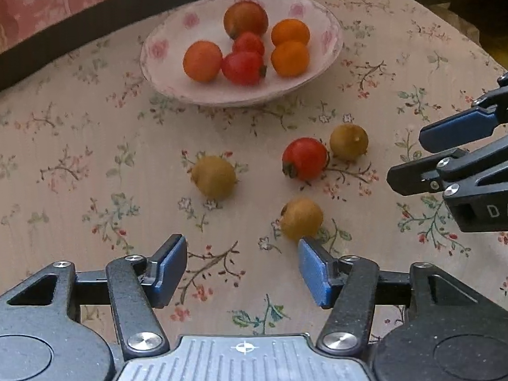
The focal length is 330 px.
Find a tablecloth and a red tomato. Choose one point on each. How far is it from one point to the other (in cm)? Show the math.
Tablecloth: at (68, 177), depth ≈ 24.8 cm
Red tomato: at (304, 158), depth ≈ 20.5 cm
Difference across the image ≈ 18.4 cm
Depth difference = 24.8 − 20.5 = 4.3 cm
Straight-line distance = √(difference across the image² + depth difference²) = √(18.4² + 4.3²) = 18.9 cm
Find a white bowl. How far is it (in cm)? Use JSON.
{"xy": [323, 62], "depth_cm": 25.4}
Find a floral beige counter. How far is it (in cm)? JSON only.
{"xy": [68, 151], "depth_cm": 26.6}
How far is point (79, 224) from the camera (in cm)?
22.0
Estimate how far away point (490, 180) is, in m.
0.097
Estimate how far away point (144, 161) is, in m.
0.248
